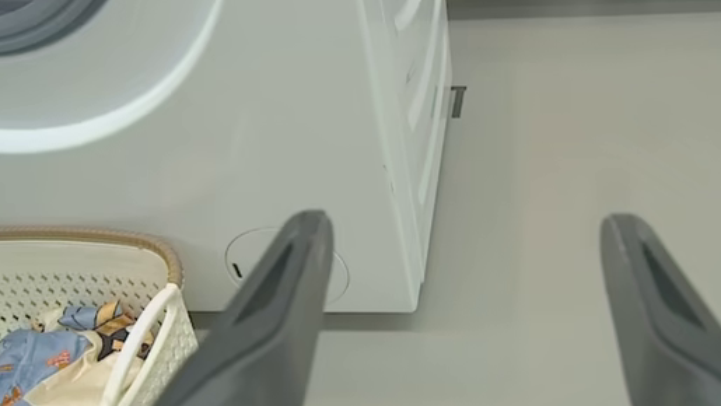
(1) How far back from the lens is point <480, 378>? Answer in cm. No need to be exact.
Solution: ~59 cm
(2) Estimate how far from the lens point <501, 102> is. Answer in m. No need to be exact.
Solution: ~0.89 m
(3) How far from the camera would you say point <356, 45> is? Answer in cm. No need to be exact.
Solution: ~44 cm
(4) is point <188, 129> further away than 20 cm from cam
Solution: Yes
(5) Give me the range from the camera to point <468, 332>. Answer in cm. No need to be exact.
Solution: ~62 cm
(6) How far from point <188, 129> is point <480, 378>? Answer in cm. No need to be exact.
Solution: ~31 cm
